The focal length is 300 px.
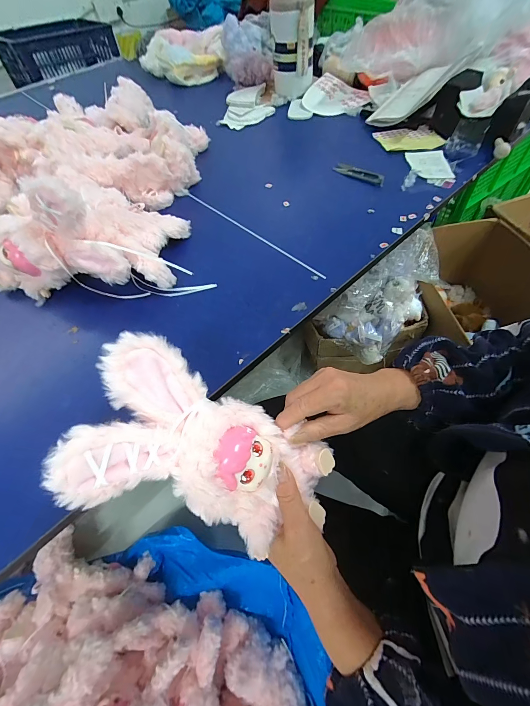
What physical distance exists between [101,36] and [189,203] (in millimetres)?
1576

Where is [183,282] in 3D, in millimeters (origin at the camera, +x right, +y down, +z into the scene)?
(-115, -99, 424)

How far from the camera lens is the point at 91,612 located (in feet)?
1.916

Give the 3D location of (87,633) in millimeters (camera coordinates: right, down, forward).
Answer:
(-334, 530, 557)

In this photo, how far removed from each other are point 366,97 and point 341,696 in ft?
3.231

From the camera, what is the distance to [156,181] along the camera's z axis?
1.707ft

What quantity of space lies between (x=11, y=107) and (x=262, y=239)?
40.80 inches

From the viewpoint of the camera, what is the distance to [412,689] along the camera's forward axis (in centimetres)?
20.4

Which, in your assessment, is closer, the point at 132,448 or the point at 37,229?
the point at 132,448

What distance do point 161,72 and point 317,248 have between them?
865 millimetres

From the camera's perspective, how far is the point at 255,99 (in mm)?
718

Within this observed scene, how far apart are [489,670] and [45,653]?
0.727 m

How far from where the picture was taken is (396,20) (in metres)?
0.614

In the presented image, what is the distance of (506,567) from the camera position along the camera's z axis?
0.582 ft

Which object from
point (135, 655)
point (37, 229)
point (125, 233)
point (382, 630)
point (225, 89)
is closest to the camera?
point (382, 630)

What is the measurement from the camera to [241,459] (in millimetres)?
240

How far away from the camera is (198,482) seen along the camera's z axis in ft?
0.755

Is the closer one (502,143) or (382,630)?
(382,630)

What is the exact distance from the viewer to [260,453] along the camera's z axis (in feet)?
0.841

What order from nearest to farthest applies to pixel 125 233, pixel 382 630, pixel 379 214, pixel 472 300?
1. pixel 382 630
2. pixel 125 233
3. pixel 379 214
4. pixel 472 300

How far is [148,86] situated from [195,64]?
197 mm

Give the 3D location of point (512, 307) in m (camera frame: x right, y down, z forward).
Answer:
(0.804, -0.145, 0.940)

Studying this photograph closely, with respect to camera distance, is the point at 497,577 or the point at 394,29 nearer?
the point at 497,577
